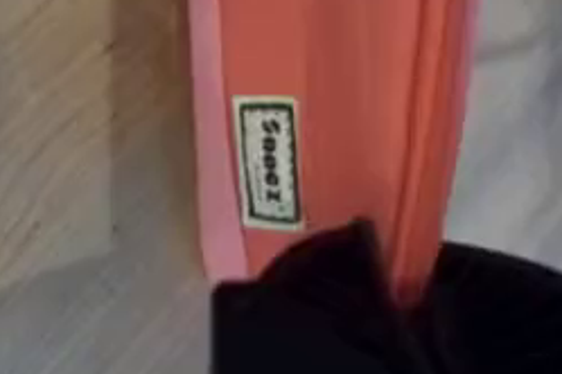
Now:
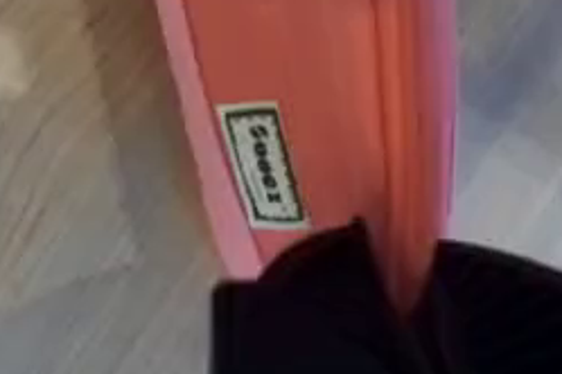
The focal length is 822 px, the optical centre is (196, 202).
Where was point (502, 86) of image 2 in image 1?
[484, 161]
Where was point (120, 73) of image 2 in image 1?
[132, 98]
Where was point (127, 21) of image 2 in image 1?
[146, 49]
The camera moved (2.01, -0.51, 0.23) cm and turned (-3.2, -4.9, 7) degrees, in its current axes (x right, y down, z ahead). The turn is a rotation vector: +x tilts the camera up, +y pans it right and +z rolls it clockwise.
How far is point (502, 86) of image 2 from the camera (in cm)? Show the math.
Match in image 1: (484, 161)
Lens distortion: small
With the camera's turn undone = (484, 161) rotated by (3.2, 4.9, -7) degrees = (557, 72)
Disparity in x = 557 - 502 = 55 px
Pixels from centre = 557 - 196 = 361 px
Depth = (focal length × move right - pixels from centre × move ahead) / disparity = (822 × 2.01 - 361 × 0.23) / 55 = (1652.22 - 83.03) / 55 = 1569.19 / 55 = 28.5 cm
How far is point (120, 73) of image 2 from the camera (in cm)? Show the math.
Match in image 1: (132, 98)
Lens distortion: small
With the camera's turn undone = (132, 98) rotated by (3.2, 4.9, -7) degrees = (187, 56)
Disparity in x = 187 - 120 = 67 px
Pixels from centre = 187 - 196 = -9 px
Depth = (focal length × move right - pixels from centre × move ahead) / disparity = (822 × 2.01 - (-9) × 0.23) / 67 = (1652.22 - (-2.07)) / 67 = 1654.29 / 67 = 24.7 cm
